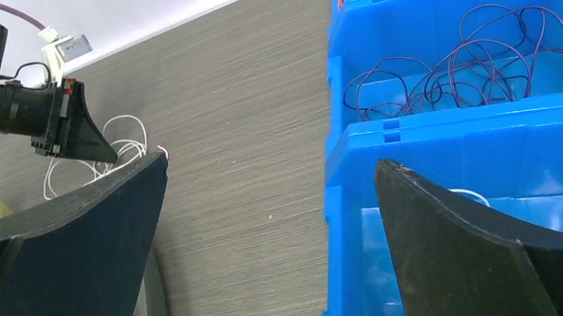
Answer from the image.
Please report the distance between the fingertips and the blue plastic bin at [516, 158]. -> Approximately 0.203 m.
